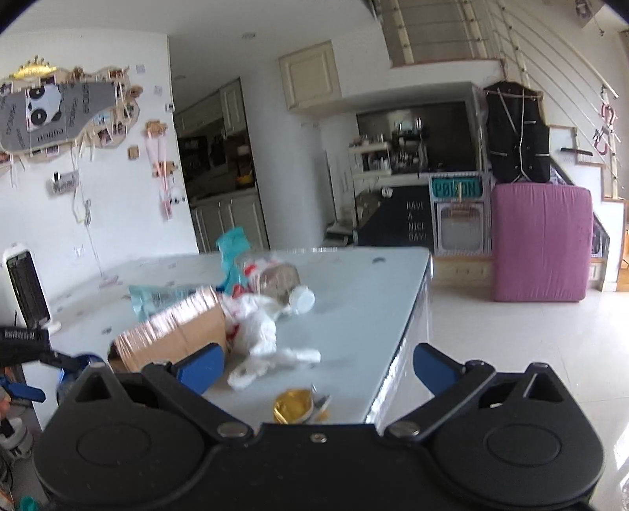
the crumpled gold wrapper at column 294, row 404 → the white bag at column 268, row 333 length - 107 mm.
depth reading for the crumpled gold wrapper at column 294, row 404 - 224 mm.
depth excess of the pink block at column 540, row 244 over point column 94, row 305 - 821 mm.
the white bag at column 268, row 333 observed depth - 315 mm.
the pink block at column 540, row 244 ↔ point column 271, row 258 distance - 1758 mm.
shallower of point column 396, row 357 and point column 271, row 258 - Point column 396, row 357.
depth of point column 551, row 257 - 1430 mm.
